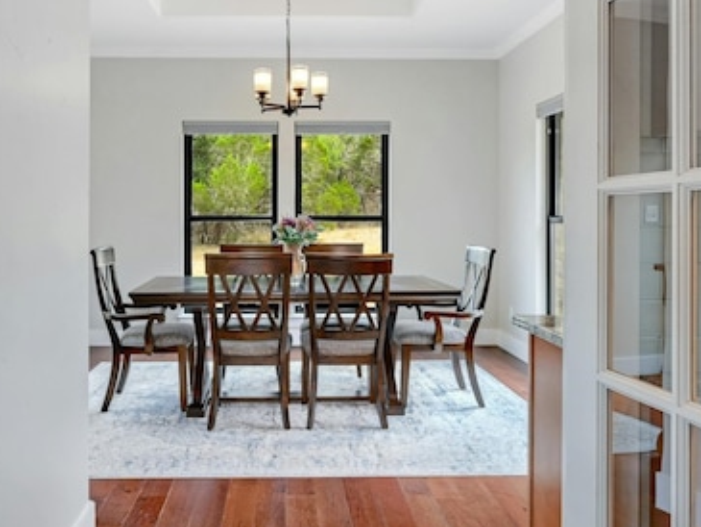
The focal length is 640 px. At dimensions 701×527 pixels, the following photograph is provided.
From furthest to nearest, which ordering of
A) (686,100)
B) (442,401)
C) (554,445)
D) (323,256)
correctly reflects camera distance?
(442,401), (323,256), (554,445), (686,100)

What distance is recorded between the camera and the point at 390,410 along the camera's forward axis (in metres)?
3.86

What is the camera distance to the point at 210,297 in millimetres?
3362

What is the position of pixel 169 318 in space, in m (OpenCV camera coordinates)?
(-1.59, 0.48, 5.56)

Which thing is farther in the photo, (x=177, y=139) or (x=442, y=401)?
(x=177, y=139)

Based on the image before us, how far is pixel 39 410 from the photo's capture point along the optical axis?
1755 mm

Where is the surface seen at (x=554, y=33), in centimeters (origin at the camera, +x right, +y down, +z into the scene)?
(144, -164, 465)

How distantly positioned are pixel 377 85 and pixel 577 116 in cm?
463

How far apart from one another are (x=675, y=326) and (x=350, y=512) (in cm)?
185

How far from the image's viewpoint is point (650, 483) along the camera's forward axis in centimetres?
116

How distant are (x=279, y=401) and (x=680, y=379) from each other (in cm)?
319

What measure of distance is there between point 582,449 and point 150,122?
16.6 feet

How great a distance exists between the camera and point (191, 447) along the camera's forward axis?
129 inches

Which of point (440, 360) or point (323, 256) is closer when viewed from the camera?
point (323, 256)

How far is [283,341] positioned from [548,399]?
2.00 meters

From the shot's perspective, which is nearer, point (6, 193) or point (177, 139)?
point (6, 193)

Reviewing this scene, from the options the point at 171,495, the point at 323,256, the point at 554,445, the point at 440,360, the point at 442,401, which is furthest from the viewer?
the point at 440,360

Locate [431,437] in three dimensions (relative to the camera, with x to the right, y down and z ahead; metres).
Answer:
(0.41, 0.91, 3.49)

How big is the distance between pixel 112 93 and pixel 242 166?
1330mm

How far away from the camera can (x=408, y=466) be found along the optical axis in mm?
3094

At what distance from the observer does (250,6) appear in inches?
187

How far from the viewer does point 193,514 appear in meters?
2.54

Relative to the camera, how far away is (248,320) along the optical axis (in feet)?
15.4
